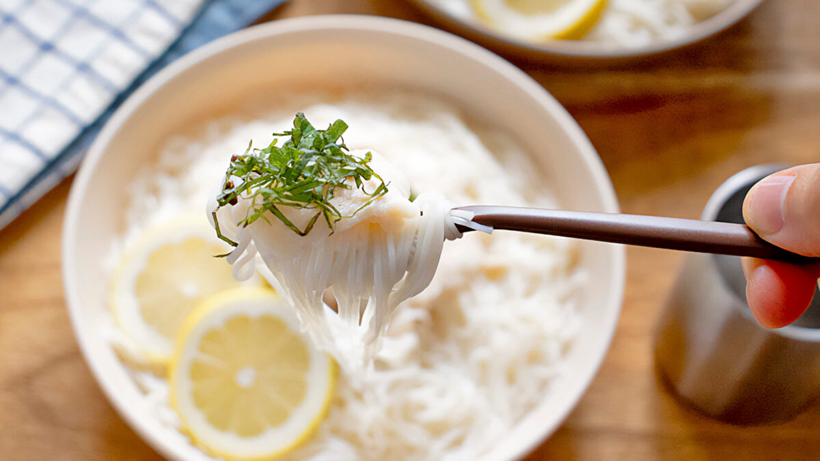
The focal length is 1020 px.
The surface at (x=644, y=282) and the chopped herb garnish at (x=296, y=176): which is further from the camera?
surface at (x=644, y=282)
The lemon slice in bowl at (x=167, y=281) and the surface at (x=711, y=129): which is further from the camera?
surface at (x=711, y=129)
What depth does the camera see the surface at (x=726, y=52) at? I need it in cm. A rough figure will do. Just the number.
43
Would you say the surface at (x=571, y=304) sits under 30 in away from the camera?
Yes
